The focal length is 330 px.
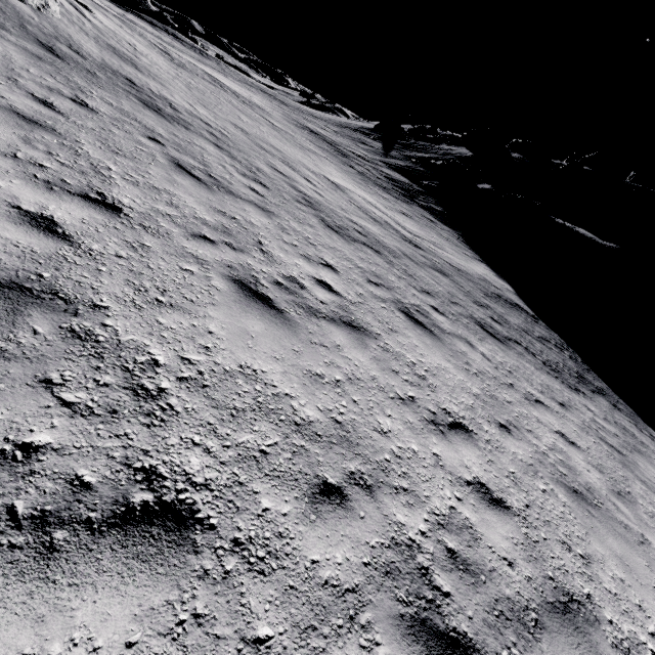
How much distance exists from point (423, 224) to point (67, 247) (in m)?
19.5

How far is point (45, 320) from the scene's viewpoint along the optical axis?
8.70 ft

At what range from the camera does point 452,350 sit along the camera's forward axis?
730cm

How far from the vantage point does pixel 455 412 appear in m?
5.16

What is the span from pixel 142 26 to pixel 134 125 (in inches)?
1789

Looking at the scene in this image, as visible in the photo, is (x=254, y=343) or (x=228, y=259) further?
(x=228, y=259)

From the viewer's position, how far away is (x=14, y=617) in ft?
4.87

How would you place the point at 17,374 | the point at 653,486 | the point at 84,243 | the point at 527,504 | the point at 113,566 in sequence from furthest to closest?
the point at 653,486
the point at 527,504
the point at 84,243
the point at 17,374
the point at 113,566

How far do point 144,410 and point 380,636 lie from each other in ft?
7.54

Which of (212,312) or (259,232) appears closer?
(212,312)

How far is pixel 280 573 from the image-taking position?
2.18m

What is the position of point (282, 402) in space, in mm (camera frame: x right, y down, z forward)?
(-457, 772, 3361)

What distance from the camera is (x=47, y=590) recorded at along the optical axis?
5.24 ft

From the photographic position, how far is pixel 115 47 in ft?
39.4

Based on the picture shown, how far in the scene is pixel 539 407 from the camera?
24.4 feet

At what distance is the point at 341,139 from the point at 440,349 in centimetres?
3317

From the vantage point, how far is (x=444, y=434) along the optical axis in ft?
14.8

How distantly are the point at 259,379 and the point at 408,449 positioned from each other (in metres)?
1.94

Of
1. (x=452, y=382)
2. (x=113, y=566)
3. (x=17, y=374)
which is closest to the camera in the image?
(x=113, y=566)

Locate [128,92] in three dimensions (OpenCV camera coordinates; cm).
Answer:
(-557, -658, 917)

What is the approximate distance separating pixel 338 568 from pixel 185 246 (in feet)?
14.0

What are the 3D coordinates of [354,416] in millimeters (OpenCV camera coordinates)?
(315, 1027, 3801)
